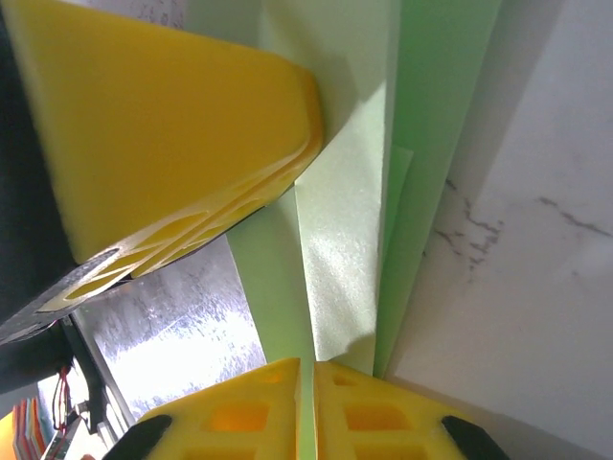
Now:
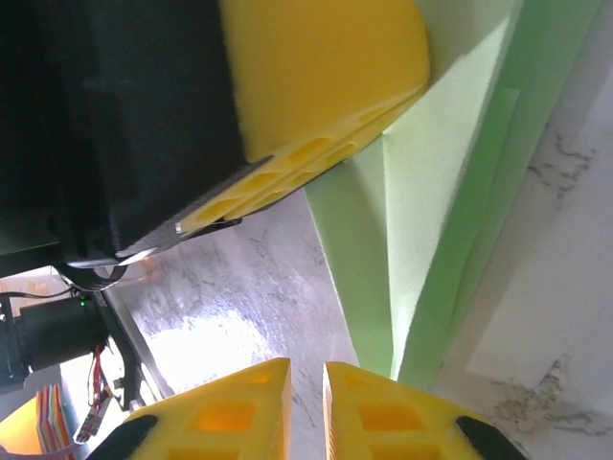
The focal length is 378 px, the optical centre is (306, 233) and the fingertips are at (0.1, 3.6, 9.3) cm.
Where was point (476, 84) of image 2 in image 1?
[370, 144]
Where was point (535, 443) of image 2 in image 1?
out of view
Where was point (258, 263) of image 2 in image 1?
[198, 300]
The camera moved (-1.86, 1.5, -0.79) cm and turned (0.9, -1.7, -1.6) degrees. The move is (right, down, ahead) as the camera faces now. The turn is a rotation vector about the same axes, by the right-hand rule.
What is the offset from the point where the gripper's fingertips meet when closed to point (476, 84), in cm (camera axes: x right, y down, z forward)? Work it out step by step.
Match in image 1: (370, 144)
Lens distortion: small
With the camera's turn undone = (370, 144) rotated by (-0.9, 1.7, 1.6) degrees = (384, 152)
Parallax in x = 384 - 476 = -92 px
Pixels from centre = 384 - 306 = 78 px
Depth = (focal length * move right - pixels from centre * move ahead) / parallax = (378 * (-1.86) - 78 * (-0.79)) / (-92) = (-703.08 - (-61.62)) / (-92) = -641.46 / (-92) = 7.0 cm
Right of the camera = (x - centre x) * depth / focal length = (476 - 306) * 7.0 / 378 = 3.1 cm
Down from the camera = (y - centre y) * depth / focal length = (84 - 233) * 7.0 / 378 = -2.8 cm
From the fingertips = (right, down, depth) - fingertips = (3.1, -2.8, 7.0) - (0.1, 3.6, 9.3) = (3.0, -6.4, -2.3) cm
Between the fingers? no
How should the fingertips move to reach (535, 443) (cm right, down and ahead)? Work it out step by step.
Match in image 1: out of view, so can't triangulate
Depth by eye: about 8.1 cm
Right of the camera = (x - centre x) * depth / focal length = (535 - 306) * 8.1 / 378 = 4.9 cm
Down from the camera = (y - centre y) * depth / focal length = (443 - 233) * 8.1 / 378 = 4.5 cm
From the fingertips = (right, down, depth) - fingertips = (4.9, 4.5, 8.1) - (0.1, 3.6, 9.3) = (4.8, 0.9, -1.2) cm
Between the fingers? maybe
